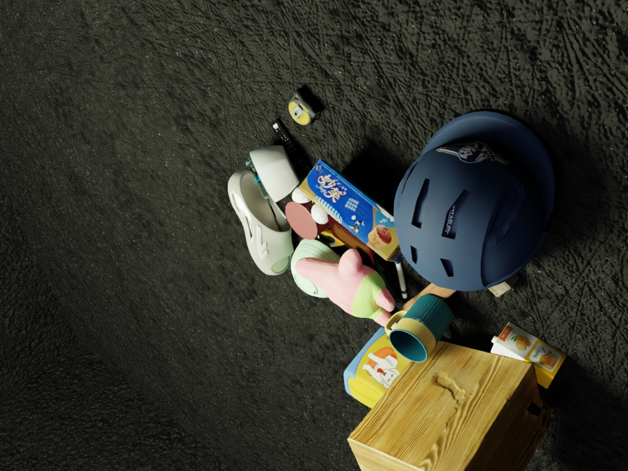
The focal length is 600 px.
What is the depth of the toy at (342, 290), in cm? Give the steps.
Edge pixels: (303, 257), (386, 324)
True size ≈ 22.1 cm
Apparent size = √((386 − 303)² + (324 − 257)²) = 107 px
Depth = focal length × true size ÷ apparent size = 600 × 22.1 ÷ 107 = 123.9 cm
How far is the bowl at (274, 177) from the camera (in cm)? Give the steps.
Edge pixels: (263, 147), (286, 196)
True size ≈ 11.0 cm
Apparent size = √((286 − 263)² + (196 − 147)²) = 54 px
Depth = focal length × true size ÷ apparent size = 600 × 11.0 ÷ 54 = 122.2 cm
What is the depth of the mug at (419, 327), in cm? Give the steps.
Edge pixels: (438, 296), (398, 353)
True size ≈ 13.2 cm
Apparent size = √((438 − 398)² + (353 − 296)²) = 70 px
Depth = focal length × true size ÷ apparent size = 600 × 13.2 ÷ 70 = 113.1 cm
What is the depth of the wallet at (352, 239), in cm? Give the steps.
Edge pixels: (329, 223), (375, 260)
True size ≈ 11.8 cm
Apparent size = √((375 − 329)² + (260 − 223)²) = 59 px
Depth = focal length × true size ÷ apparent size = 600 × 11.8 ÷ 59 = 120.0 cm
